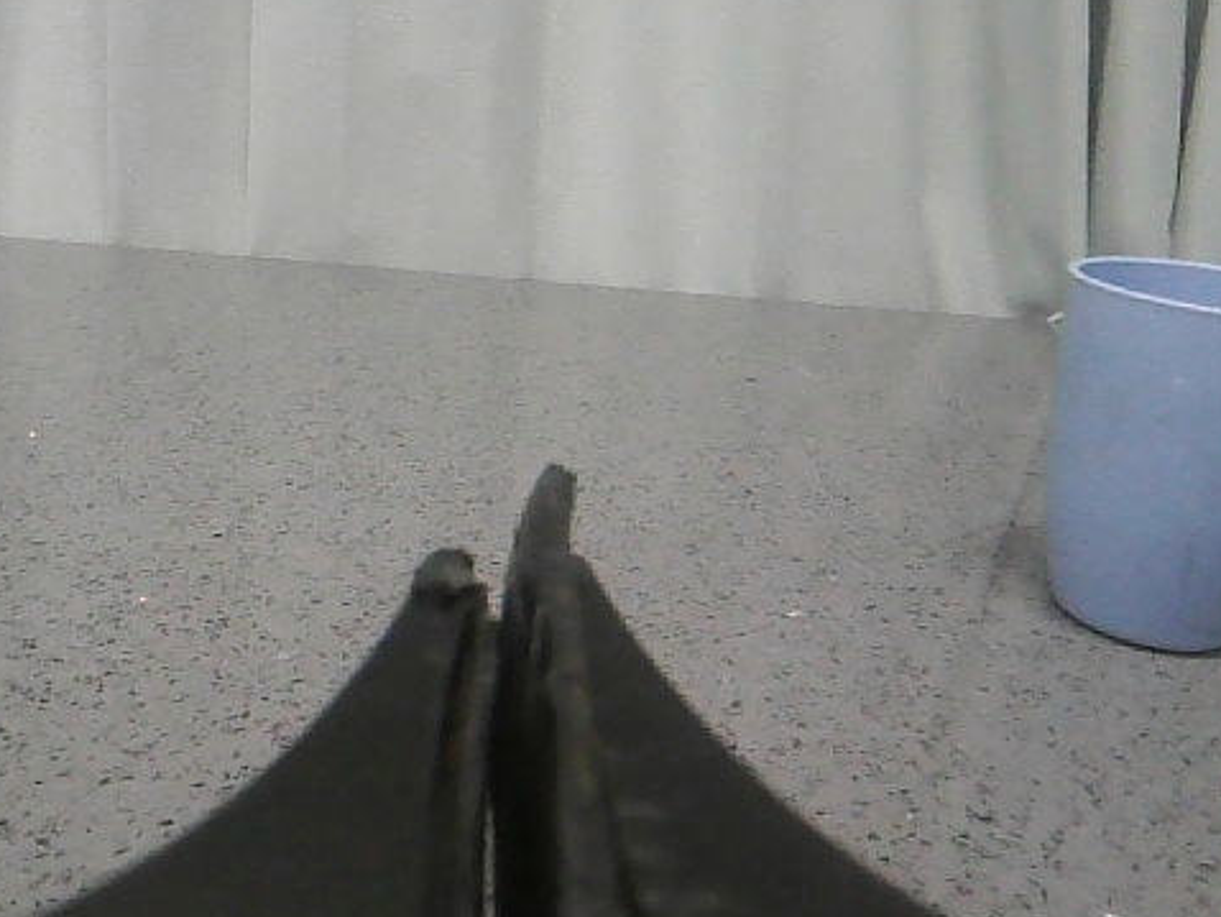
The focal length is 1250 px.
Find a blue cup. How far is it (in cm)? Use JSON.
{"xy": [1194, 381], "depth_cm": 34.0}
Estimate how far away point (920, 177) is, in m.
0.768
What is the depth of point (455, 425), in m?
0.525
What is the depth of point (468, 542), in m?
0.412
